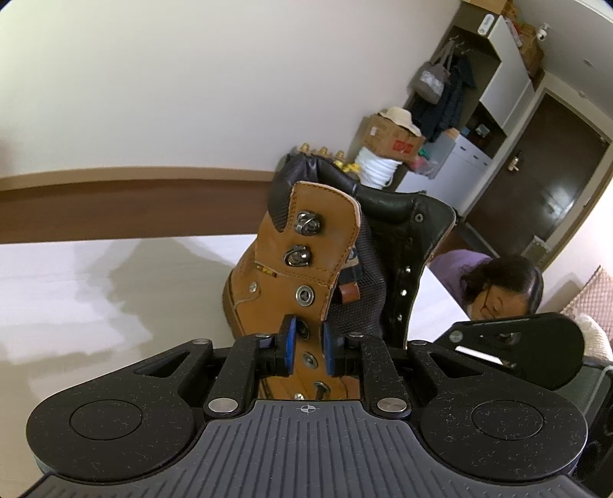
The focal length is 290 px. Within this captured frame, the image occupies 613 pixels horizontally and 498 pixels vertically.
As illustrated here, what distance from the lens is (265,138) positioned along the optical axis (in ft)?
5.502

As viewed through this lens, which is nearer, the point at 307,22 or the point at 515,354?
the point at 515,354

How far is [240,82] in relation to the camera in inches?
51.91

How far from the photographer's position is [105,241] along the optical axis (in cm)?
27.1

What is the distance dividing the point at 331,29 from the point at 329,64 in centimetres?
23.8

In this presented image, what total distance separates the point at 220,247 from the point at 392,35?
6.322 ft

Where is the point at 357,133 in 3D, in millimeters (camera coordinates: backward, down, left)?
(-2005, -901, -385)

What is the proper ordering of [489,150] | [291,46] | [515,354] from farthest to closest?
[489,150] → [291,46] → [515,354]

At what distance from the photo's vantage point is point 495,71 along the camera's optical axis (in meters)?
1.622

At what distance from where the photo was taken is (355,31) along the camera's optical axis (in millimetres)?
1336

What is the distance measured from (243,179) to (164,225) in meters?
0.707

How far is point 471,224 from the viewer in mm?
3224

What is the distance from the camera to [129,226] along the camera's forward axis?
1.159 m

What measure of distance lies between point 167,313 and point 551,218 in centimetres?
370.7

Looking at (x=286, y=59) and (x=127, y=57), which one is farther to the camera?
(x=286, y=59)

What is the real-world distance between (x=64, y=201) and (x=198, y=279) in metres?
1.383

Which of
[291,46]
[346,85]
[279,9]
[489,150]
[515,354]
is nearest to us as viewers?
[515,354]

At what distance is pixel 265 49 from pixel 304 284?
5.088 ft

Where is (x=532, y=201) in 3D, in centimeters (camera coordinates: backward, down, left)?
(-256.7, -60.6, -267.2)

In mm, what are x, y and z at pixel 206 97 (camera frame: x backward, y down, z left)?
(-1290, -821, 529)

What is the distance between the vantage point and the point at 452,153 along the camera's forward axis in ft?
7.148

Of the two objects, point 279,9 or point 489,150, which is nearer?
point 279,9

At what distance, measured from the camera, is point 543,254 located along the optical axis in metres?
2.167
